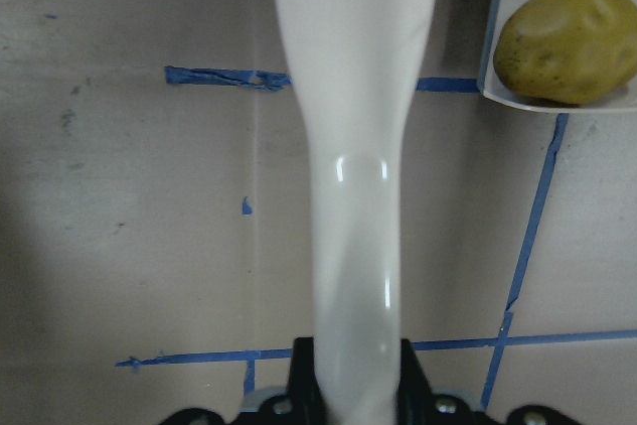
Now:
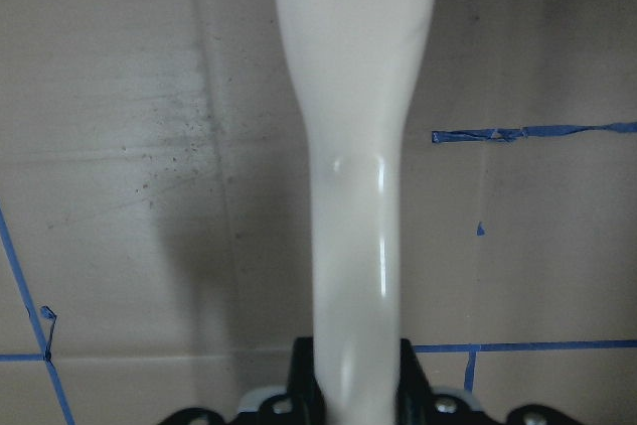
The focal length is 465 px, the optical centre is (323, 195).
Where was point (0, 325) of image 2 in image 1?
out of view
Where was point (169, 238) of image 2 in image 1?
out of view
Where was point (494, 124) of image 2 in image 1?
[251, 64]
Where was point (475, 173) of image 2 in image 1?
[231, 130]
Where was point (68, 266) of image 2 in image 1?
out of view
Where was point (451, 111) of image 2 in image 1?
[191, 40]
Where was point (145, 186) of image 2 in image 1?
out of view
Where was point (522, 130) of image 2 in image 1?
hidden
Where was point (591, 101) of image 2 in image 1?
hidden
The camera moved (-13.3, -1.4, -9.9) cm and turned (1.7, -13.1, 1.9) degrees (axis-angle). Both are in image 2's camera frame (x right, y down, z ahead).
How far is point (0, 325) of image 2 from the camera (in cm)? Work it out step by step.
Same point in image 1: out of view, so can't triangulate
Estimated depth: about 52.9 cm
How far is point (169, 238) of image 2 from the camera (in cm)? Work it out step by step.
Same point in image 1: out of view, so can't triangulate
Estimated depth: about 47.7 cm
